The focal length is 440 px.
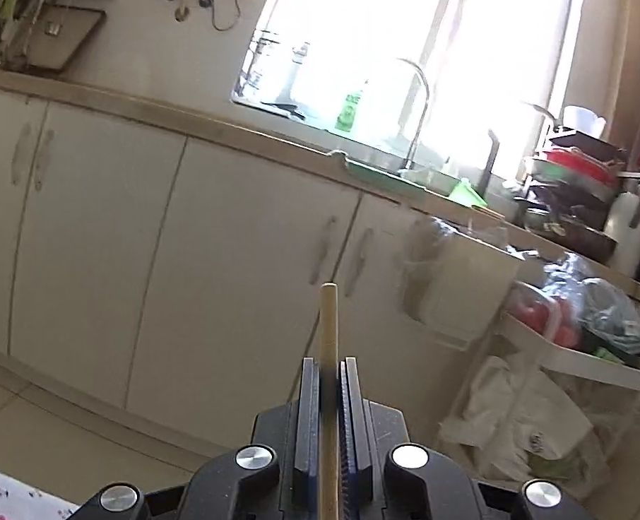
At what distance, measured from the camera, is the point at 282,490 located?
0.07m

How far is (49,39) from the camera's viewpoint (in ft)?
3.74

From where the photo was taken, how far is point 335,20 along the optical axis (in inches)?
54.03

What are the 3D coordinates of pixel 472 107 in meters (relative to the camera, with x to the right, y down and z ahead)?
(0.546, -0.550, 1.431)

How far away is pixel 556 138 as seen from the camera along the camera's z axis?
1.23 m

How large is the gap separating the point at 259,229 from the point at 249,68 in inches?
30.71

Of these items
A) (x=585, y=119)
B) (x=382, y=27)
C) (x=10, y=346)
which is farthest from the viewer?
(x=382, y=27)

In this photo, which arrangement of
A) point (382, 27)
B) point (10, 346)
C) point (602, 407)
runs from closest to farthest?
point (602, 407) → point (10, 346) → point (382, 27)

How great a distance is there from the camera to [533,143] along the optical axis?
56.58 inches

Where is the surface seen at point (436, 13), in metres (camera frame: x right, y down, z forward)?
(0.427, -0.904, 1.372)

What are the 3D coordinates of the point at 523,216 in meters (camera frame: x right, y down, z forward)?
(0.574, -0.123, 1.136)

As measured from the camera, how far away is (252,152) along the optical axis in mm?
845

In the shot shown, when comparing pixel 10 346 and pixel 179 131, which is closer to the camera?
pixel 179 131

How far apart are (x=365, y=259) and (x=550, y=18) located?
1.38m

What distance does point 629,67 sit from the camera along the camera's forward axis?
124.0 cm

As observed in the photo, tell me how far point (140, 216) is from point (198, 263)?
16.4cm

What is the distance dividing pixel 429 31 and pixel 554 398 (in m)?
1.28

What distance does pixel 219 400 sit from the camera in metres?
0.94

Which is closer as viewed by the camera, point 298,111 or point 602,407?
point 602,407

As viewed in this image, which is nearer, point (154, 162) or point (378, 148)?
point (154, 162)

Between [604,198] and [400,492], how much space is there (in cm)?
131.9

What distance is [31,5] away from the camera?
1.08 m

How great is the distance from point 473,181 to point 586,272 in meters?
0.64
